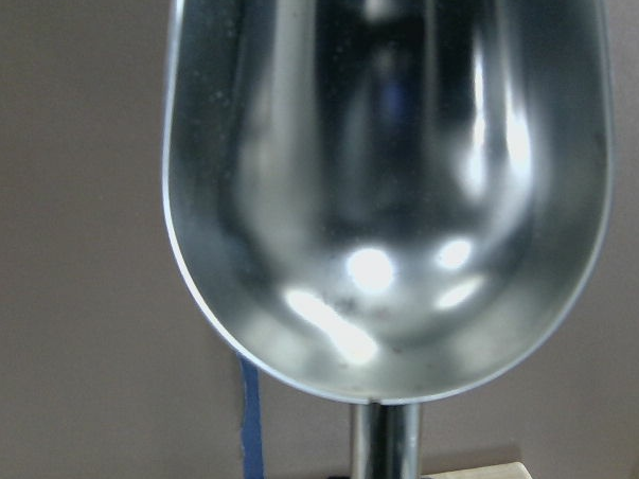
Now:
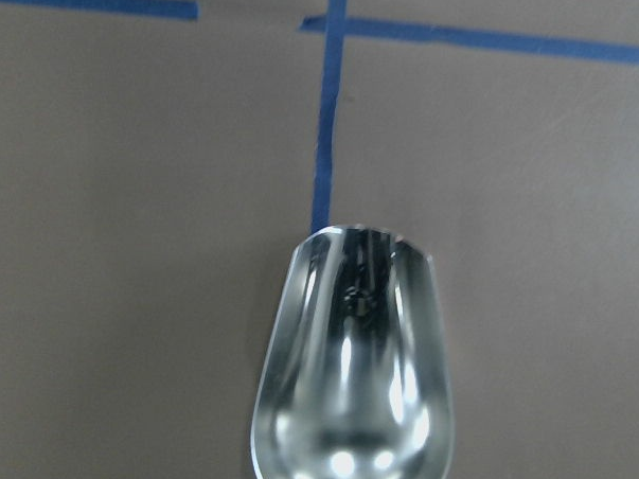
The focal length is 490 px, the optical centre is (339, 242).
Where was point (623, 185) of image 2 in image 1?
out of view
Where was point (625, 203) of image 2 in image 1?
out of view
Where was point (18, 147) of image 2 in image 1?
out of view
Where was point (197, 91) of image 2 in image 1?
out of view
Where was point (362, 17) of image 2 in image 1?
out of view
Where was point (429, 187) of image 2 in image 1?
out of view
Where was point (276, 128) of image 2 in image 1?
out of view
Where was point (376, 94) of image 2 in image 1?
out of view
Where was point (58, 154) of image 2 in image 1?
out of view
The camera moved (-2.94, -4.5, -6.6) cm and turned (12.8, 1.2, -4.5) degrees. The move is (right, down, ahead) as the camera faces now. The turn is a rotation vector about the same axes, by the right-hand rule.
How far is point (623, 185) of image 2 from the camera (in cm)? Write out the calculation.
Match in image 1: out of view, so can't triangulate
Estimated depth ≈ 28.3 cm
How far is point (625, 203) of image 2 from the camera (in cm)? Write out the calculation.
Match in image 1: out of view, so can't triangulate
Estimated depth ≈ 28.4 cm
